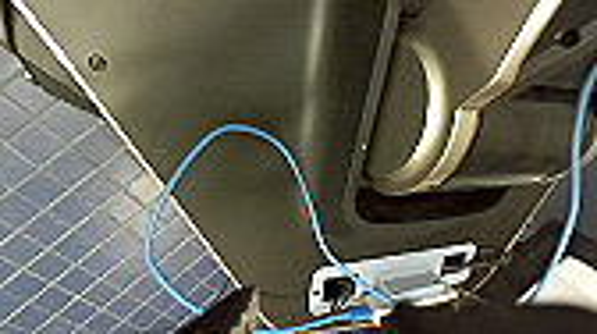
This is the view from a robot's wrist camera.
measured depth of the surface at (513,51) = 0.163 metres
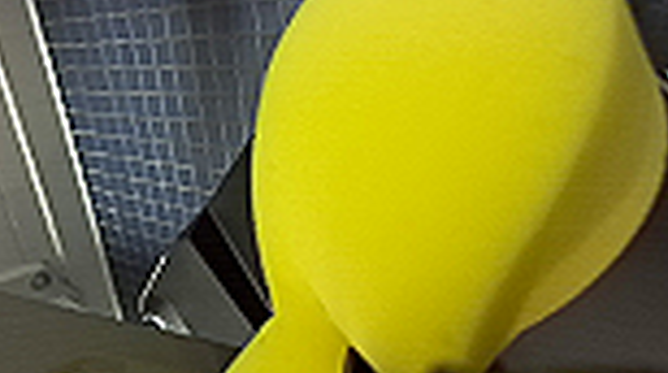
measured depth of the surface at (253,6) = 0.601 metres
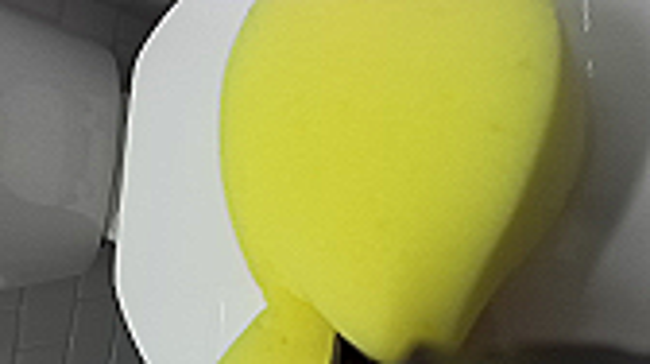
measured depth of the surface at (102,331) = 0.674 metres
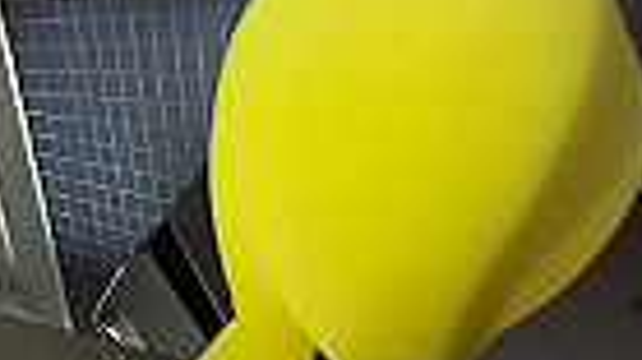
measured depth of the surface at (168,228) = 0.519 metres
